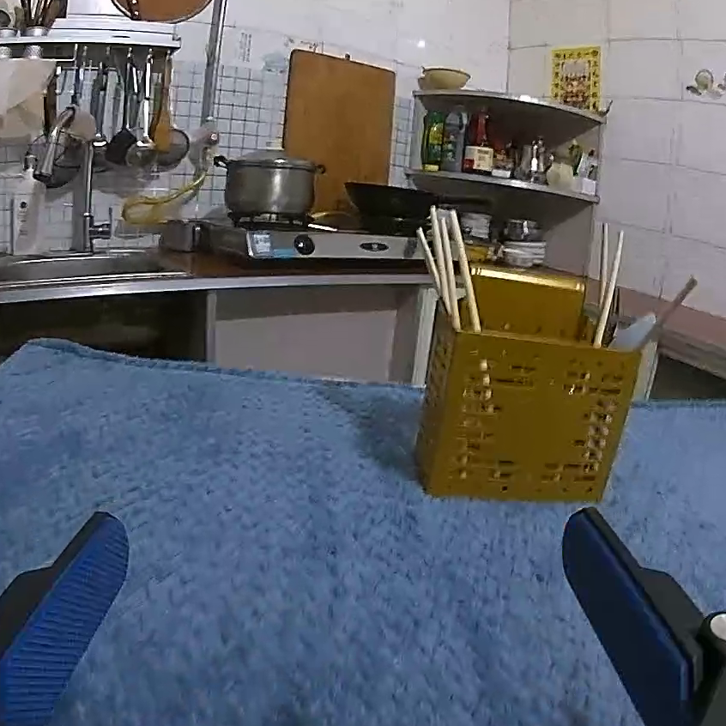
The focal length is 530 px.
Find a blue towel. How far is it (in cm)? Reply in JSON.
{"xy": [214, 525], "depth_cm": 32.8}
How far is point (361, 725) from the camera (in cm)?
19.7
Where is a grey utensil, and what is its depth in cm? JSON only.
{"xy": [636, 332], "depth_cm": 35.9}
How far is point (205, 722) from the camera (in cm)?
18.8
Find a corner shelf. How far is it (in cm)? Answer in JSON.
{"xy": [505, 139], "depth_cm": 185.7}
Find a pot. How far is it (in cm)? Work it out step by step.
Pixel: (269, 187)
Edge pixels: (225, 185), (314, 189)
Apparent span = sqrt((314 - 225)^2 + (189 - 185)^2) = 89 px
Real span ≈ 23.5 cm
Distance = focal length * real span / apparent span = 530 * 23.5 / 89 = 139.9 cm
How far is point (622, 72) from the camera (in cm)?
159.0
